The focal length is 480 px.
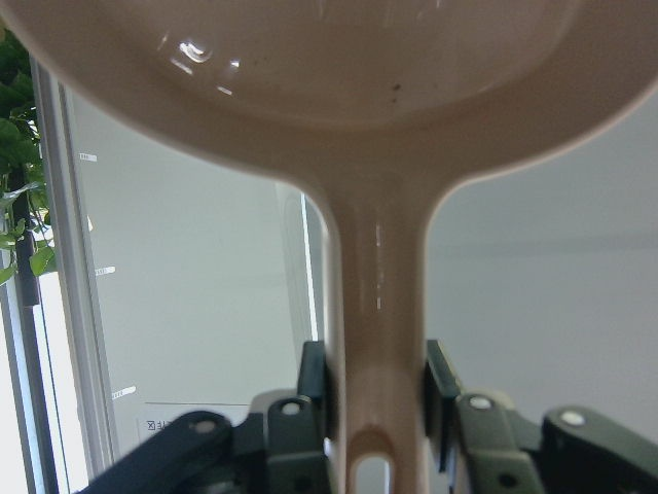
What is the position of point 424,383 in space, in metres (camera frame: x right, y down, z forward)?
(0.025, 0.040, 0.141)

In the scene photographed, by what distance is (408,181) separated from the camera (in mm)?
139

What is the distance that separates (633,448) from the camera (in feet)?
0.306

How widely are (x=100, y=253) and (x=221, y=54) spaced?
58.6cm

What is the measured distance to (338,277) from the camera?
0.137 meters

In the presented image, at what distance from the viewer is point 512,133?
0.508 ft

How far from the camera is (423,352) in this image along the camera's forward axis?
141mm

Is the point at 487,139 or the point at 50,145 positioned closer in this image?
the point at 487,139

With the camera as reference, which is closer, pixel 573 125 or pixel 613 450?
pixel 613 450

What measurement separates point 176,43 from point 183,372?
0.583 metres

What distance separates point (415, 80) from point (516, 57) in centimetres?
3.7

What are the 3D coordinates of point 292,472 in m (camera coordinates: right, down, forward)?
(-0.007, 0.038, 0.080)

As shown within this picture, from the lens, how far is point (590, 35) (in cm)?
16.2

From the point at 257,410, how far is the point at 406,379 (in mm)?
48

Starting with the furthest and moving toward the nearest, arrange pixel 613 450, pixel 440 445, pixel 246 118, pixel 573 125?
pixel 246 118 → pixel 573 125 → pixel 440 445 → pixel 613 450

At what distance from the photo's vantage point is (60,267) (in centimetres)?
57.5

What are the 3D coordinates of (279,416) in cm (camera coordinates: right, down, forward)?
(-1.3, 3.7, 10.6)

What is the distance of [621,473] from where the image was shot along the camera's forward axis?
8.9 cm

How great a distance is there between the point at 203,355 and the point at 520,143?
601 mm

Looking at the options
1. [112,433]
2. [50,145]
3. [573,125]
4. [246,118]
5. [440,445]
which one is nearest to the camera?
[440,445]

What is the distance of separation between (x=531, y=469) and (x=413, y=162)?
92mm

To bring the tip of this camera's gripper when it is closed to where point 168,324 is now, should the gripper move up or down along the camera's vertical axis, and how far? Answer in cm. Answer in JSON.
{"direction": "down", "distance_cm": 7.1}

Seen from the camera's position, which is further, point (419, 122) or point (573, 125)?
point (419, 122)

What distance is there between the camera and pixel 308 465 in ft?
0.267

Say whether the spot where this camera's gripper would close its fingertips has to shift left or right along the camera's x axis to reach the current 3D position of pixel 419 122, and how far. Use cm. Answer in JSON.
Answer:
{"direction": "right", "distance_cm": 1.9}

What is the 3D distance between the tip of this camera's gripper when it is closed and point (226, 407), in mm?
560

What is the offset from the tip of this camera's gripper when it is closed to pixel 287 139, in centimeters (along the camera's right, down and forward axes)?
(-2.8, -7.4, 0.2)
